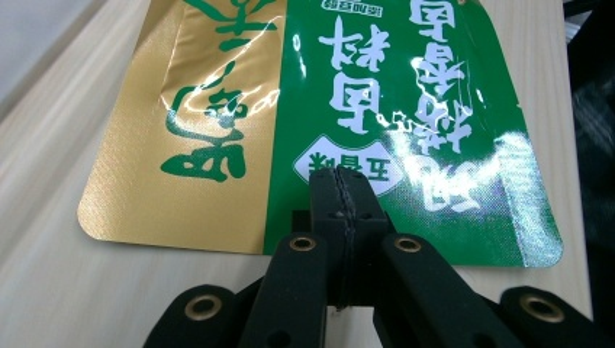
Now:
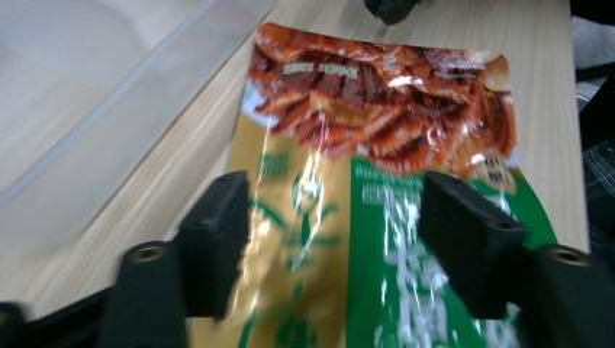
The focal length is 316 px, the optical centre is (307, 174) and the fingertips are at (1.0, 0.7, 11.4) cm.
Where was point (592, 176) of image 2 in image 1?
[578, 125]
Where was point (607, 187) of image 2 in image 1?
[594, 138]
